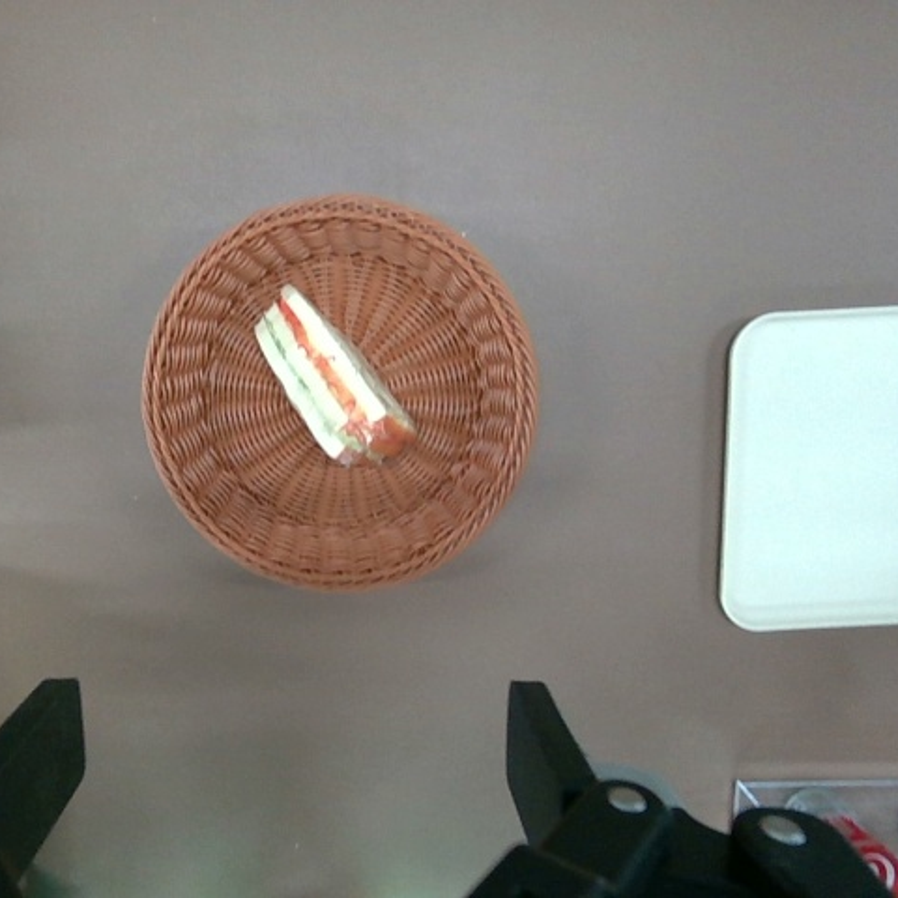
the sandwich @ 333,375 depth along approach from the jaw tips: 0.336 meters
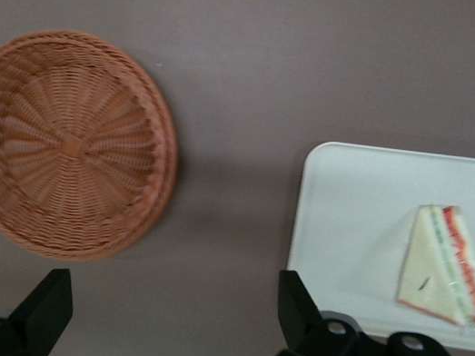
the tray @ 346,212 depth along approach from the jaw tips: 0.307 meters
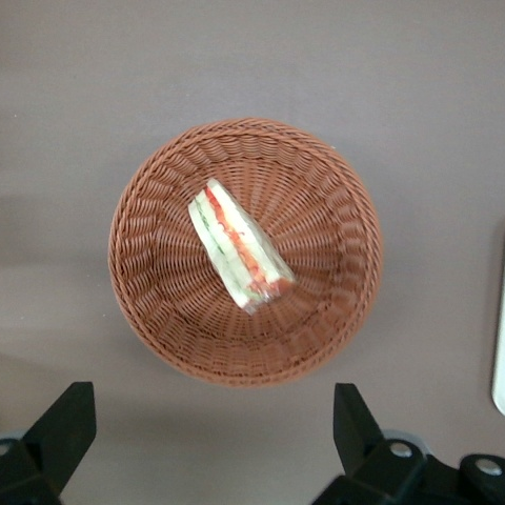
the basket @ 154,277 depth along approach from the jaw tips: 0.322 meters
